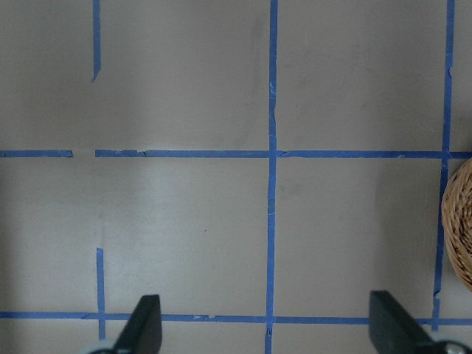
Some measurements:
<question>What is the depth gap between the gripper fingertips and the wicker basket located at [459, 228], along the approach direction only?
a) 9.7 inches b) 16.1 inches</question>
<answer>a</answer>
<question>The wicker basket located at [459, 228]: left or right of the hand?
a) left b) right</question>
<answer>b</answer>
